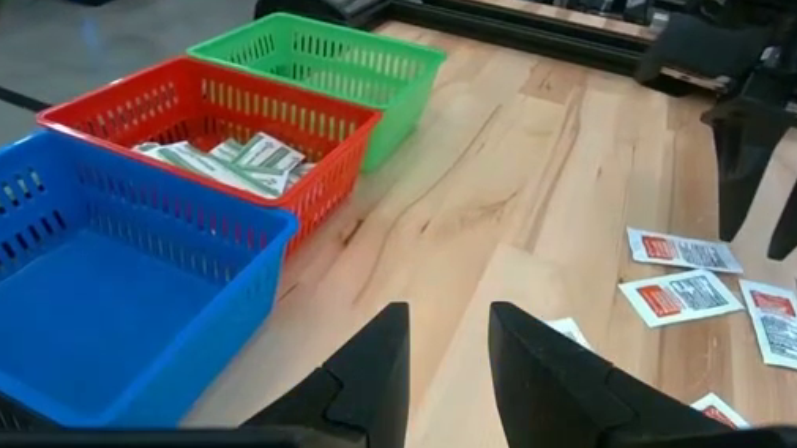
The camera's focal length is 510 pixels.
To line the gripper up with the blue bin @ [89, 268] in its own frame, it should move 173 mm to the left and 47 mm down.
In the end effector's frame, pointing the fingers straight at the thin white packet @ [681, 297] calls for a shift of 143 mm to the right and 72 mm down.
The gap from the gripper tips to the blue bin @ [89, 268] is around 228 mm.
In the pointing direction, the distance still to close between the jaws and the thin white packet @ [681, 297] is 160 mm.
